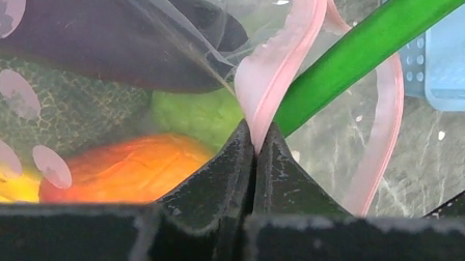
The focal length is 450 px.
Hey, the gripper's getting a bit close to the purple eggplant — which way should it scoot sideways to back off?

right

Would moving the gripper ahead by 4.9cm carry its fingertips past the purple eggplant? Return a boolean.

false

